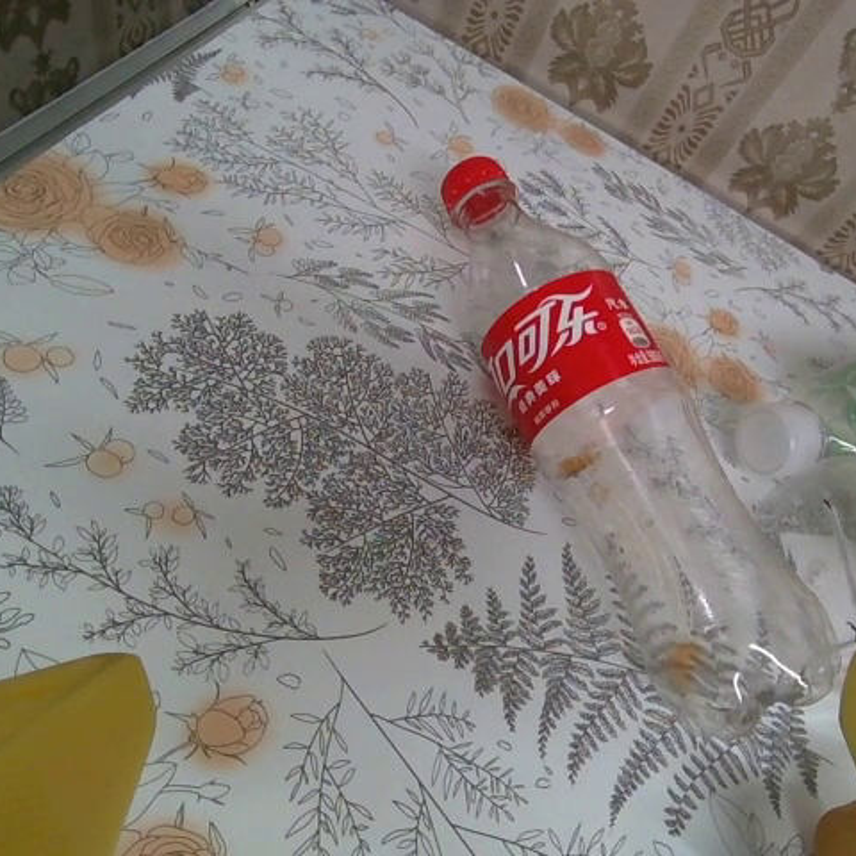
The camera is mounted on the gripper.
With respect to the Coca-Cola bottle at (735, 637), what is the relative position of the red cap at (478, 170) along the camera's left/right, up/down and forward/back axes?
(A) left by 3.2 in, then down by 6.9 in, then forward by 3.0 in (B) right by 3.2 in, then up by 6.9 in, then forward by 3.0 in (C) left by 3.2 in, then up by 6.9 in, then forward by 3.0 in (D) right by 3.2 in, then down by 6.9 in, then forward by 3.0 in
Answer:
C
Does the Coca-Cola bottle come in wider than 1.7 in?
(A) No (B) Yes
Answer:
B
